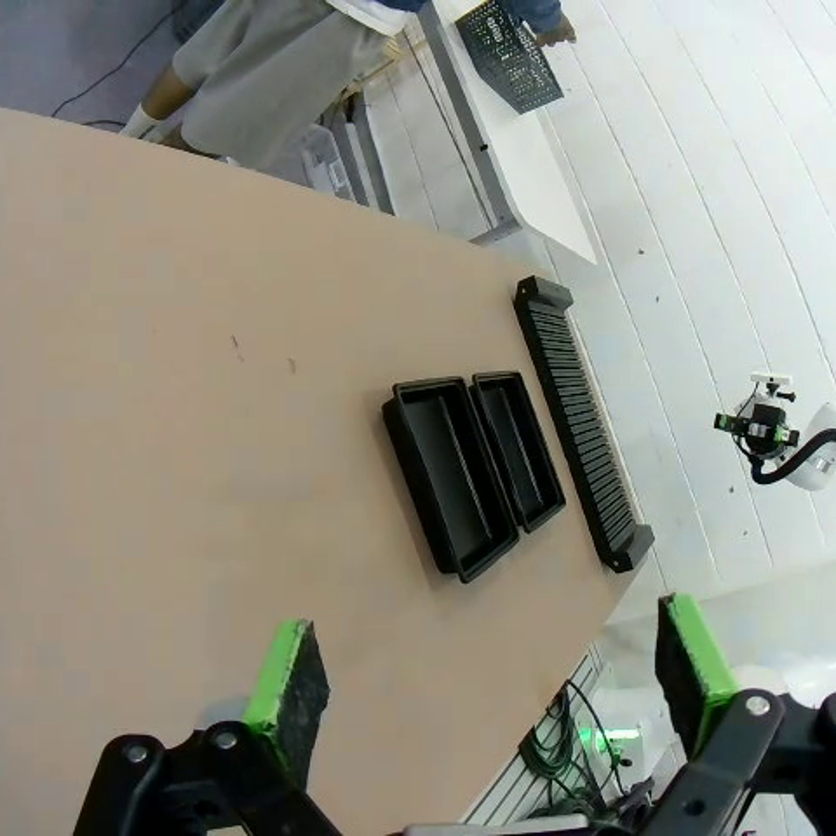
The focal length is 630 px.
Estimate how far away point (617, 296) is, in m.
2.108
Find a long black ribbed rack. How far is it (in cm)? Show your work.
Location: (540, 303)
Opposite edges: (534, 278), (633, 566)
Size in pixels = sqrt((633 - 534)**2 + (566 - 278)**2) = 305 px
Physical size ~ 47.5 cm
Depth = focal length * physical size / size in pixels = 630 * 47.5 / 305 = 98.1 cm
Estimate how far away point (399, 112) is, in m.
2.528
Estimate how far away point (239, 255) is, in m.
0.456
